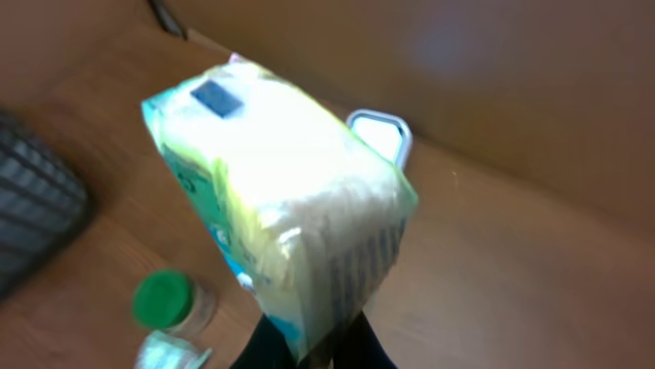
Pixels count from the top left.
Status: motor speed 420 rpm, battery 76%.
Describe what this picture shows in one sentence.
A dark gripper holds a shiny white, green and yellow packet above a brown surface, with a green-lidded container and part of a dark basket-like object nearby.
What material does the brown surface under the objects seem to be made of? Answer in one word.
Wood
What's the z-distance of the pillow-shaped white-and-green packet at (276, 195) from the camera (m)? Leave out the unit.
0.066
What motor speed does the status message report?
420 rpm
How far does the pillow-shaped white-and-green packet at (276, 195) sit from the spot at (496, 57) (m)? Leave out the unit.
0.391
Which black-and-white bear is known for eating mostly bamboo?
The giant panda is known for eating mostly bamboo.
